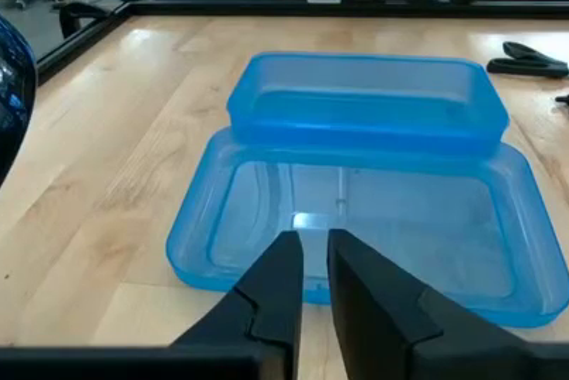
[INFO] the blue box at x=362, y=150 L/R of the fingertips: right
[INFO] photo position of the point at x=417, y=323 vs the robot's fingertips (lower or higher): lower
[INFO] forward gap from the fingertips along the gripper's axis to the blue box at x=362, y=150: 9 inches
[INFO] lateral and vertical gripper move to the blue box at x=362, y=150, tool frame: right 2 inches and down 2 inches
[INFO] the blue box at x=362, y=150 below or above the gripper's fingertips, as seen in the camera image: above
